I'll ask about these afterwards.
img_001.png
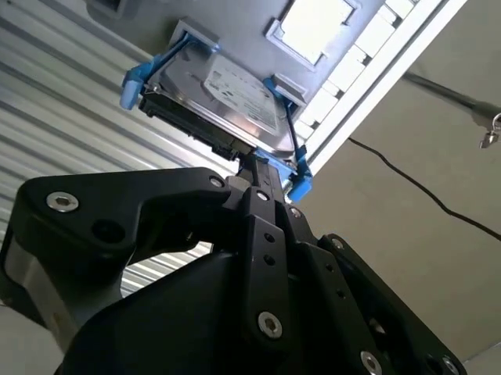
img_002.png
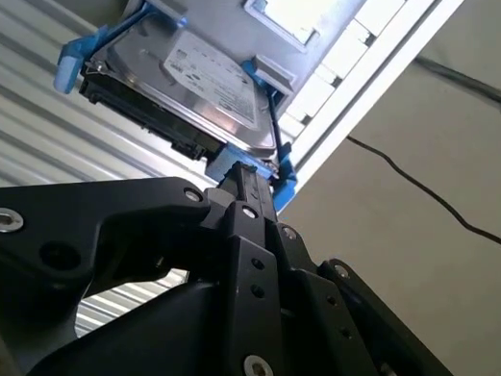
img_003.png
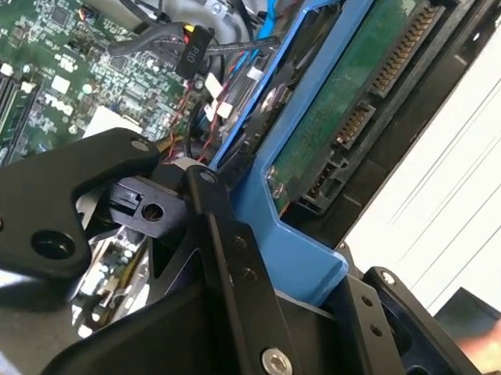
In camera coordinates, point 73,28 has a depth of 348 millimeters.
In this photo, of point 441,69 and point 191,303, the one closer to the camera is point 191,303.
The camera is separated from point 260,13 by 276 millimeters.
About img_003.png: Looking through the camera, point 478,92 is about 409 millimeters away.
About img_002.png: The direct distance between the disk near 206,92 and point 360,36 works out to 169 millimeters.
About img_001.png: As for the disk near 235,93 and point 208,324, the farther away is the disk near 235,93.
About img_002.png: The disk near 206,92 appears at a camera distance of 196 millimeters.
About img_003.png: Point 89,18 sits 344 millimeters from the camera.
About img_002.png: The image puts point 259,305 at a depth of 80 millimeters.
